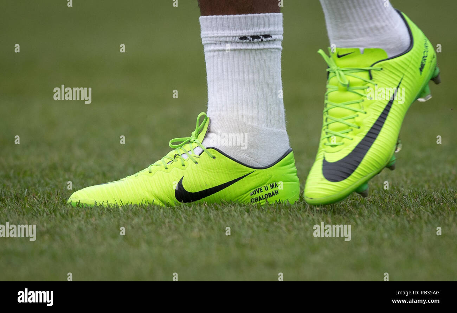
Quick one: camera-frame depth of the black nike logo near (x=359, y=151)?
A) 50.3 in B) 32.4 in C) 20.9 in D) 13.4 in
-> B
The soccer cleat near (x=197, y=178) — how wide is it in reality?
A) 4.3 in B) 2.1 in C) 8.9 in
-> A
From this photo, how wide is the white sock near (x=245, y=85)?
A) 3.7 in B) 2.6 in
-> A
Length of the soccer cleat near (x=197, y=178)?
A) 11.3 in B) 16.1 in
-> A
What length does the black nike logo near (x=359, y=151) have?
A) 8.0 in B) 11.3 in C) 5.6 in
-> C
